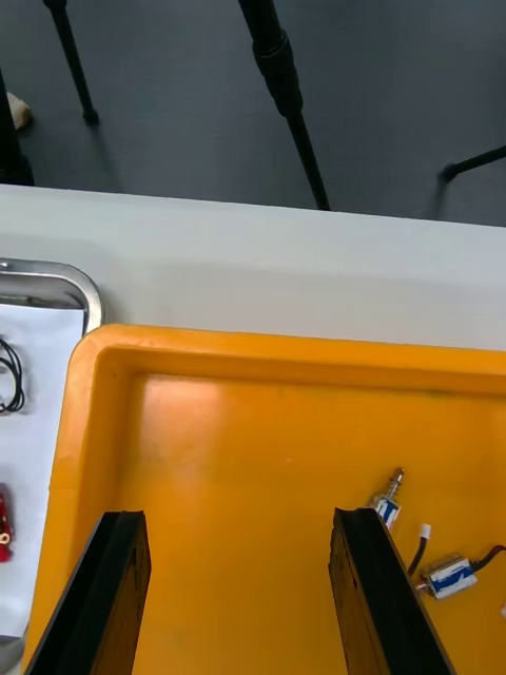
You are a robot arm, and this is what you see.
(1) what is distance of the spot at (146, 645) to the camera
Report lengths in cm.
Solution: 25.9 cm.
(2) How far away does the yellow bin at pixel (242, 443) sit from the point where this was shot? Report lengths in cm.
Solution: 29.2 cm.
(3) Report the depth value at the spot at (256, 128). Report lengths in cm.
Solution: 114.9 cm.
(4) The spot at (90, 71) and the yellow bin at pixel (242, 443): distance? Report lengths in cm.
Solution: 129.1 cm.
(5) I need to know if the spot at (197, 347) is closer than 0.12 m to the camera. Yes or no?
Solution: No.
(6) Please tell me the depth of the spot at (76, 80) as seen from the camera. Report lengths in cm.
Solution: 103.0 cm.
